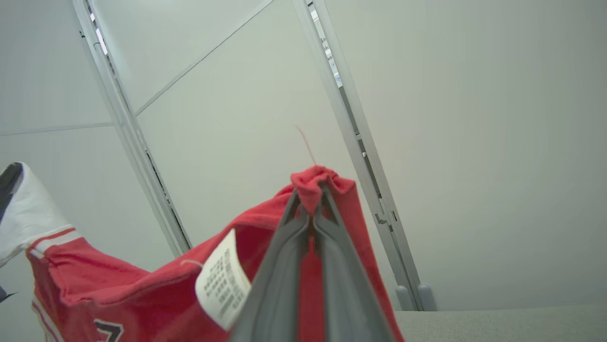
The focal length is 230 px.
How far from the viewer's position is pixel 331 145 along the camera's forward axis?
0.76m

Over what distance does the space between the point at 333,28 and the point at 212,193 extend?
0.79m

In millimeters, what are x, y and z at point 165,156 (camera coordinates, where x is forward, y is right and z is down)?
(1103, -657, -70)

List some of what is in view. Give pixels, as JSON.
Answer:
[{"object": "tag", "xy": [222, 280]}]

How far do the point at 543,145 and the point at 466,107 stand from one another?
189mm

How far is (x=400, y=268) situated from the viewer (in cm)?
75.8

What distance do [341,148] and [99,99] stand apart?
1145 mm

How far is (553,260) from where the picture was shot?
0.56m

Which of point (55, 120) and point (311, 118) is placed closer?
point (311, 118)

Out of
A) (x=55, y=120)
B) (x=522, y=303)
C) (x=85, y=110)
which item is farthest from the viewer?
(x=85, y=110)

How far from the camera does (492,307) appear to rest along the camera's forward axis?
651mm

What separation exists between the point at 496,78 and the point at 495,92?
0.03 metres

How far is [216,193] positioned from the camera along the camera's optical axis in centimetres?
101.9

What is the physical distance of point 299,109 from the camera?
775mm

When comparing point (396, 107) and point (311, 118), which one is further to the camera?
point (311, 118)

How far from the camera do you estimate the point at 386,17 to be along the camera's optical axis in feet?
2.02

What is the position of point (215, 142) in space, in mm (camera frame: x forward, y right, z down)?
(951, -359, -117)

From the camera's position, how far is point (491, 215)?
1.996 feet
